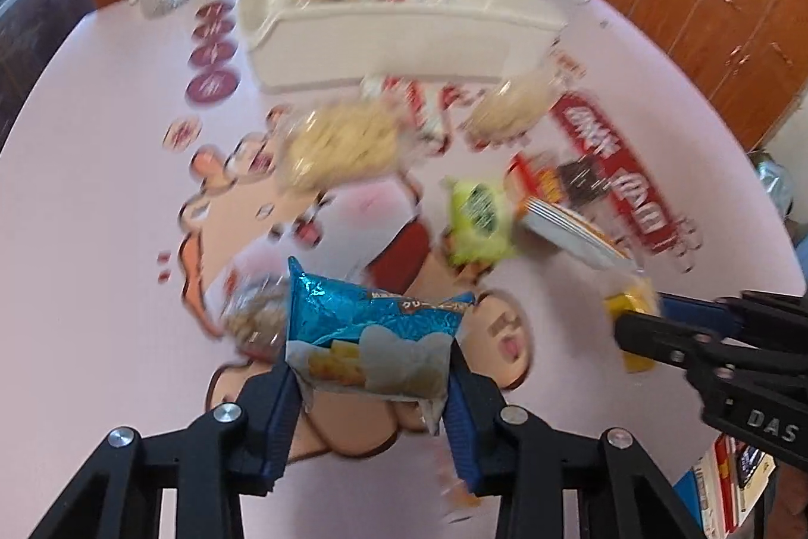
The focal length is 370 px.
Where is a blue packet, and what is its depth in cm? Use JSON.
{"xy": [352, 337], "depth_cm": 9.7}
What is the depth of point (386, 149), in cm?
25.0
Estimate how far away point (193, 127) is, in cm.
28.5
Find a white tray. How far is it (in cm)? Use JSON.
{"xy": [494, 30], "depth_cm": 27.6}
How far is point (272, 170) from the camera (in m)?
0.266
